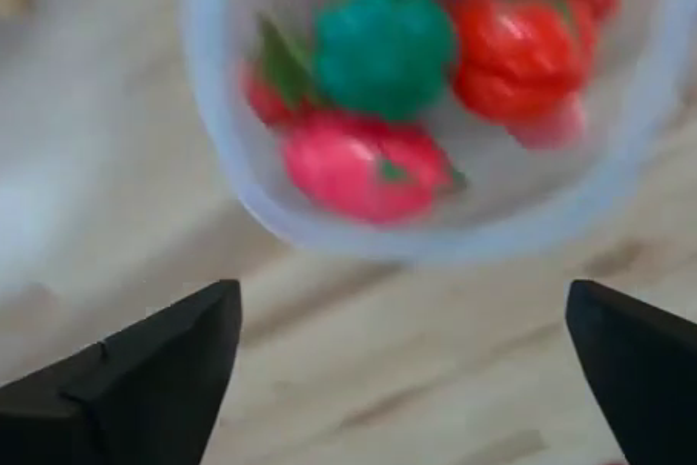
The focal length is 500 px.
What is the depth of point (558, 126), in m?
0.21
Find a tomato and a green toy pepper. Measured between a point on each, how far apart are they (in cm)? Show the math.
Tomato: pixel (369, 168), depth ≈ 18.3 cm
Green toy pepper: pixel (386, 32), depth ≈ 15.6 cm
Difference in the image plane ≈ 4.0 cm
Depth difference = 18.3 - 15.6 = 2.7 cm
Total distance = sqrt(difference in the image plane^2 + depth difference^2) = sqrt(4.0^2 + 2.7^2) = 4.8 cm
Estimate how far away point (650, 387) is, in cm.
8.2
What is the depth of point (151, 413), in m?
0.07
